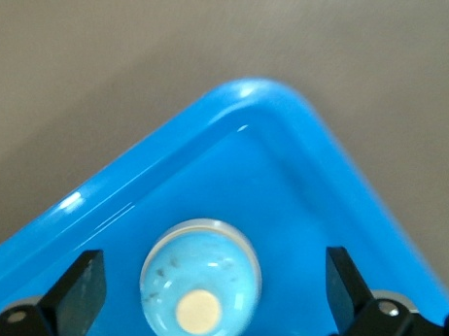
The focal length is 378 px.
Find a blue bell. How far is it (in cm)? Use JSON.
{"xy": [201, 282], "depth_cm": 18.2}
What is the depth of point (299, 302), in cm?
22.0
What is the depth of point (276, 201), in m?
0.219
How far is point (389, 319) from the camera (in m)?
0.099
